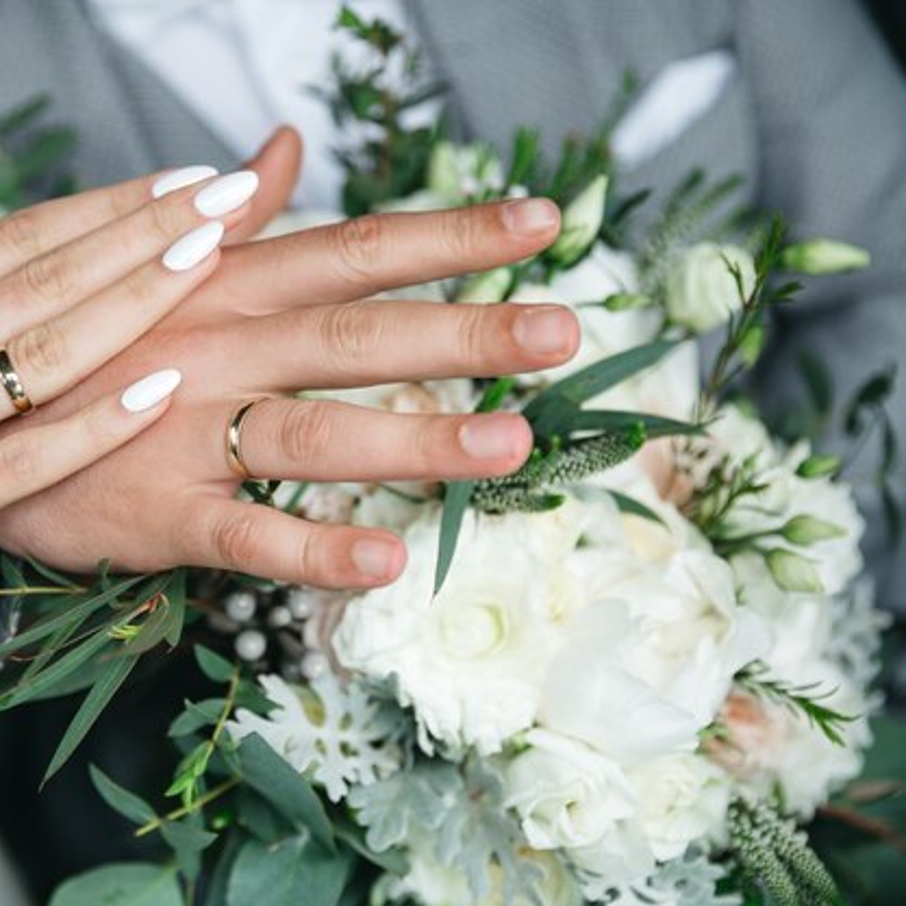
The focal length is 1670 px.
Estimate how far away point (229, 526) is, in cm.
50.7
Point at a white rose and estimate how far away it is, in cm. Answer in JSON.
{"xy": [461, 633], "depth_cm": 48.7}
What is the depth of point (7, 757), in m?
0.78
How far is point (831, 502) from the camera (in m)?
0.55
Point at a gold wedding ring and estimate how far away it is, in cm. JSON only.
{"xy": [237, 437], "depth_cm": 51.8}
